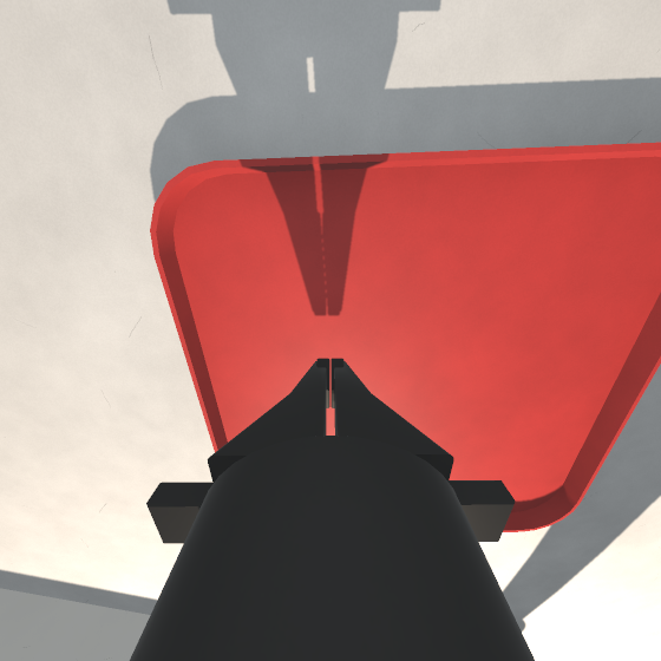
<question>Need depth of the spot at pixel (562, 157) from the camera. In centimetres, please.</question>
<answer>10.3 centimetres</answer>
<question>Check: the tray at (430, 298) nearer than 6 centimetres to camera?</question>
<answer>no</answer>
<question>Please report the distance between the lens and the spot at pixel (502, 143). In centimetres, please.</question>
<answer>10.8 centimetres</answer>
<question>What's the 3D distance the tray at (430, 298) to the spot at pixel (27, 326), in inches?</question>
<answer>8.9 inches</answer>
